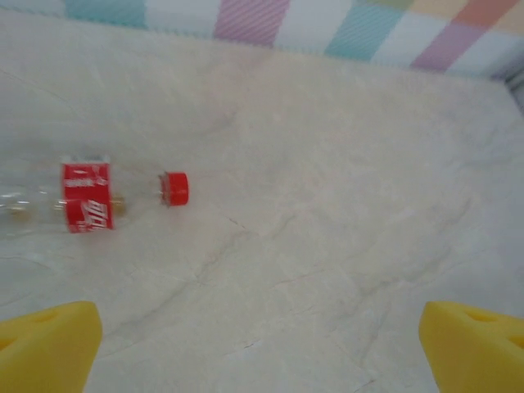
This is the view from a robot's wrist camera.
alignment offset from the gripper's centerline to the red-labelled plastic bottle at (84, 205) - 12.4cm left and 3.3cm down
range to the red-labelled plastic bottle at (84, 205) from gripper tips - 18.7cm
